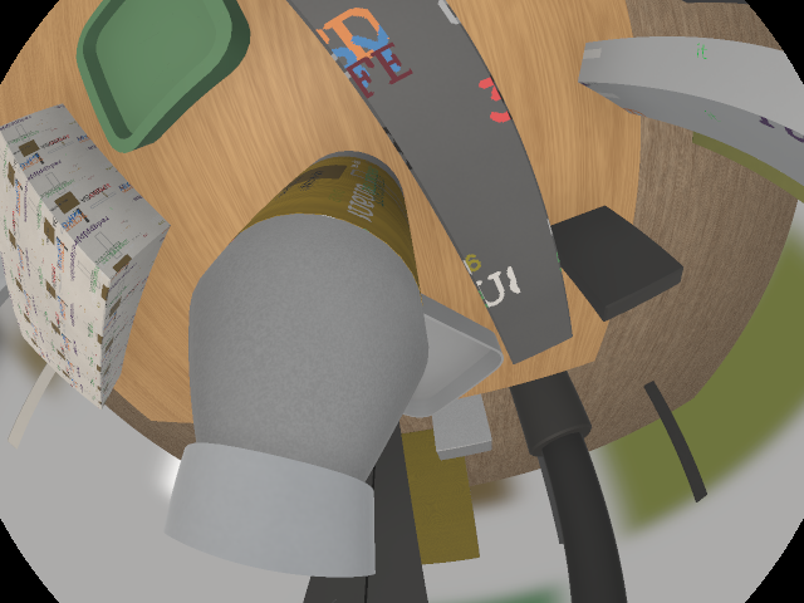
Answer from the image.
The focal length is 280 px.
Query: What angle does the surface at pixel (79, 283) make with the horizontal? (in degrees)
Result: 0°
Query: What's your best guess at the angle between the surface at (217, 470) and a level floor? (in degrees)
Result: 90°
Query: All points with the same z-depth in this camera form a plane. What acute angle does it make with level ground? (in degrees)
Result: 39°
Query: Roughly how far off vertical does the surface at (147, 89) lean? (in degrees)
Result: 90°
